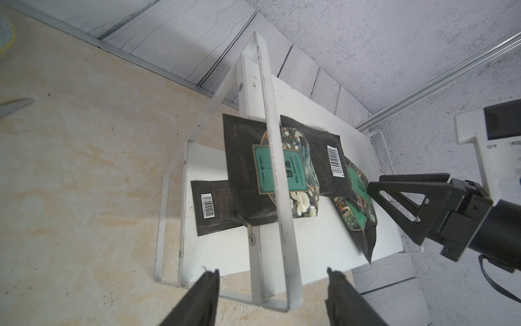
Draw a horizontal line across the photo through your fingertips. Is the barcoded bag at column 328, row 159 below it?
No.
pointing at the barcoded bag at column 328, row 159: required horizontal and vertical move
0.066 m right and 0.012 m up to line up with the barcoded bag at column 328, row 159.
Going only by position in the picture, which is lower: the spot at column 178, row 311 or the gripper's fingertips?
In the picture, the spot at column 178, row 311 appears lower than the gripper's fingertips.
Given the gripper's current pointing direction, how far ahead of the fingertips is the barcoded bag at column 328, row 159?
The barcoded bag at column 328, row 159 is 0.117 m ahead.
